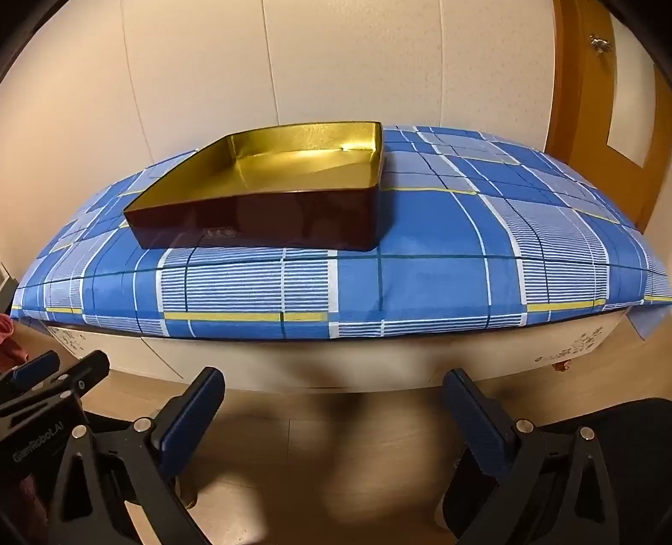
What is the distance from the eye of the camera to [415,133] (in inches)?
18.86

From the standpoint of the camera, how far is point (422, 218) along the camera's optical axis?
8.99 inches

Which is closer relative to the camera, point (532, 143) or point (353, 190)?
point (353, 190)

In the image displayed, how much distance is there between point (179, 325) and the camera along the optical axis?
0.207 m

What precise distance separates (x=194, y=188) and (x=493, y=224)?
394mm

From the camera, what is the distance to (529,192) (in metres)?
0.284

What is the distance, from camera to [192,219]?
20.6 centimetres

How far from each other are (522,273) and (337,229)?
17.2 cm

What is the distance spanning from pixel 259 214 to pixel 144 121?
64.6cm

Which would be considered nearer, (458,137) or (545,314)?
(545,314)

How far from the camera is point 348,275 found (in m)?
0.200

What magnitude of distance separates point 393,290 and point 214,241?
16.3 centimetres

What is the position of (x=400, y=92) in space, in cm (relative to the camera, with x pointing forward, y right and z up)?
(48.6, 14.9, 42.4)

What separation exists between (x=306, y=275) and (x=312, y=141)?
30.6 centimetres

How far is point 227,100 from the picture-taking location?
1.578 ft

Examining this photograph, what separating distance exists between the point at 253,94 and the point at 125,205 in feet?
1.215

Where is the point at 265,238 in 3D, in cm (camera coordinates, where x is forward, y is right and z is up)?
(21.1, -5.9, 2.9)

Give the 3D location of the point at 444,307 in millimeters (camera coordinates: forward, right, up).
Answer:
(191, 86, -27)

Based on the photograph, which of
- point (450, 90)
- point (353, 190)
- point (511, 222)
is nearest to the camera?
point (353, 190)

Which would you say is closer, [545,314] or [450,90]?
[545,314]

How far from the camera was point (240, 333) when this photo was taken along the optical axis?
204mm

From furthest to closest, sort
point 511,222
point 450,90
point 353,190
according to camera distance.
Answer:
point 450,90 → point 511,222 → point 353,190

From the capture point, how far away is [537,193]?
0.936 ft
